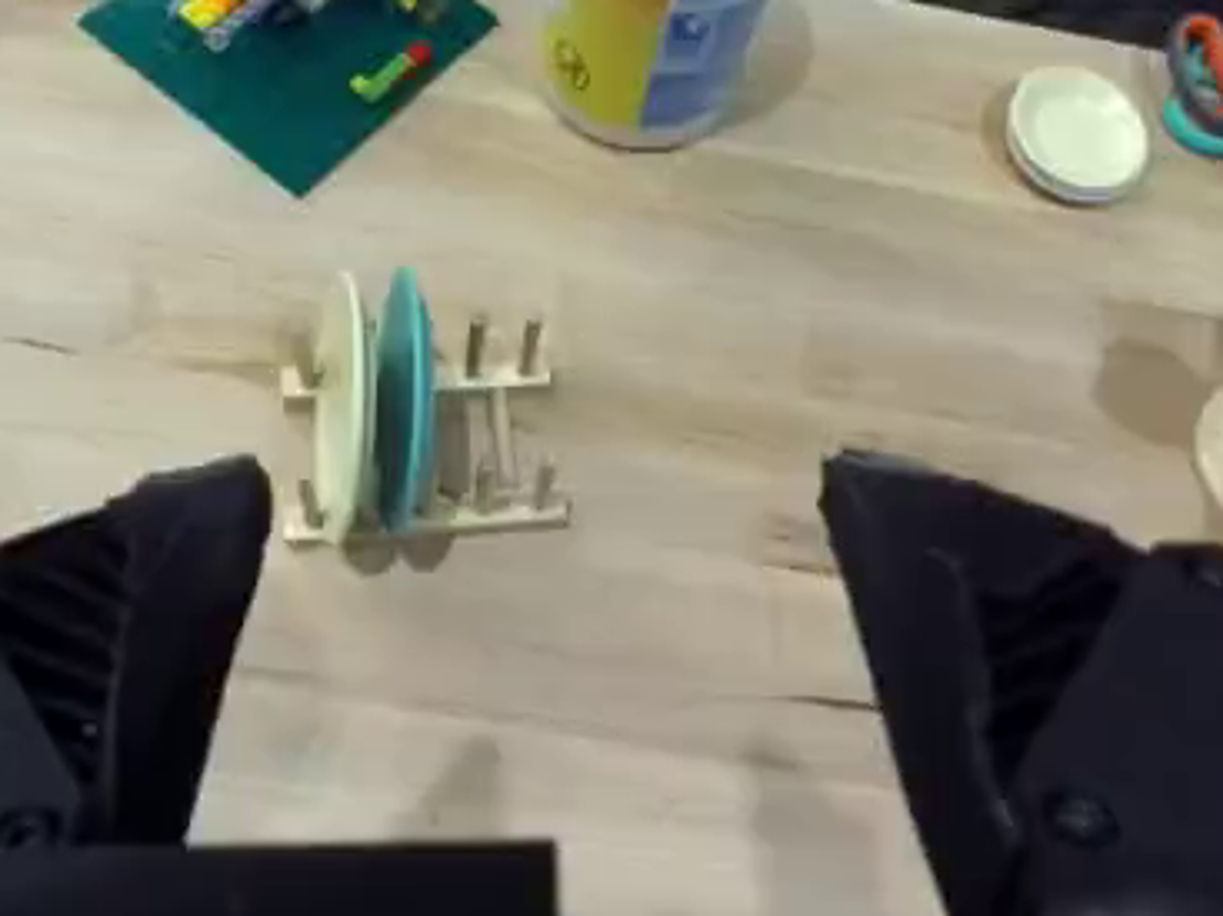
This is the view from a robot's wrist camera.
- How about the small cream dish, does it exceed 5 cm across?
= Yes.
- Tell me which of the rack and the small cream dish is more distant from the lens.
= small cream dish
